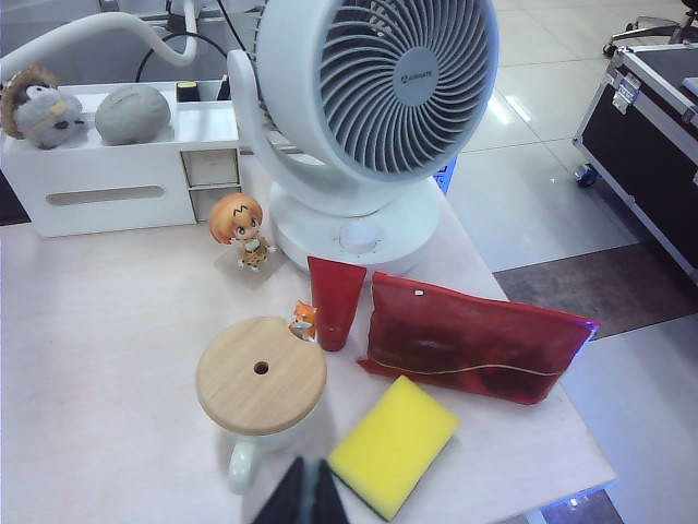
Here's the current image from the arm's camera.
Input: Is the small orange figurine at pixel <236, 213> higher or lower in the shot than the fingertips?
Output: The small orange figurine at pixel <236, 213> is higher in the shot.
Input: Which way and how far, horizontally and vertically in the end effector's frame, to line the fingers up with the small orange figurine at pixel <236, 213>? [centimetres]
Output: Shift 11.8cm to the left and 11.9cm down.
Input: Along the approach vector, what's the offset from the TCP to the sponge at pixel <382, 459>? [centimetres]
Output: Roughly 22.0cm.
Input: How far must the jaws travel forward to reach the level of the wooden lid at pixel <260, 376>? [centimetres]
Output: Something like 24.0cm.
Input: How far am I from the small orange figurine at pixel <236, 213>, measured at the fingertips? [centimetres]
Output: 43.0cm in a straight line.
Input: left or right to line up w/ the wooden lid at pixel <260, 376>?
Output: I'd say left.
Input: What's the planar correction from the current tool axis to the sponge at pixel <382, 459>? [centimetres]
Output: The gripper should go 2.7cm to the right and 26.5cm down.
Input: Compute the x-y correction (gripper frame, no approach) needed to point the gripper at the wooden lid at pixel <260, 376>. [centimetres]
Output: It's 7.2cm to the left and 19.4cm down.
